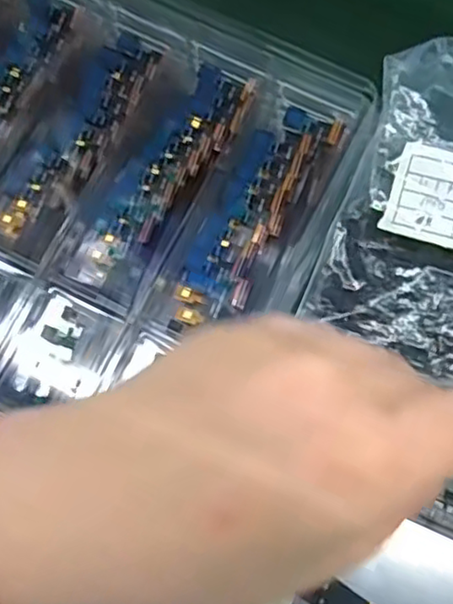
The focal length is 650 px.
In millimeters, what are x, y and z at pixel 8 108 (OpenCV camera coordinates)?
(-96, -83, 301)

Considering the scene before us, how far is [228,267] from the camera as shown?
27.6 cm

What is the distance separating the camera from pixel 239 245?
0.917 ft

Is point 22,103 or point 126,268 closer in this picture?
point 126,268

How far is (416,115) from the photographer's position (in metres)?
0.27

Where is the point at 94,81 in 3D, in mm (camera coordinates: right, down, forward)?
(-58, -95, 304)

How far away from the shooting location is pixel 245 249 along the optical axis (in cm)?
27.8

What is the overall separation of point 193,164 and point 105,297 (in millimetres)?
70

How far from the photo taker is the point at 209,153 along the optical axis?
291mm

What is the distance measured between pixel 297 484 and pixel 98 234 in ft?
0.57

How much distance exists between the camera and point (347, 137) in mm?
290

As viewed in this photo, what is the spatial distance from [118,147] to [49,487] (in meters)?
0.18

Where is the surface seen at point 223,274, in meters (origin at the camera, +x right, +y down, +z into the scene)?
(-0.001, -0.010, 0.275)

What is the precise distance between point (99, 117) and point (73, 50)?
3.6 cm

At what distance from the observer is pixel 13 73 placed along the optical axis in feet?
1.01

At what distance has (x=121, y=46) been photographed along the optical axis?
1.018 ft

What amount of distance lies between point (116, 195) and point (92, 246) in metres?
0.03

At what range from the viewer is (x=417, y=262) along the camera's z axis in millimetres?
275

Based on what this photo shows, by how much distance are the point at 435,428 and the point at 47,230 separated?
0.19 meters

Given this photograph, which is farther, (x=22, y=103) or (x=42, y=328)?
(x=22, y=103)
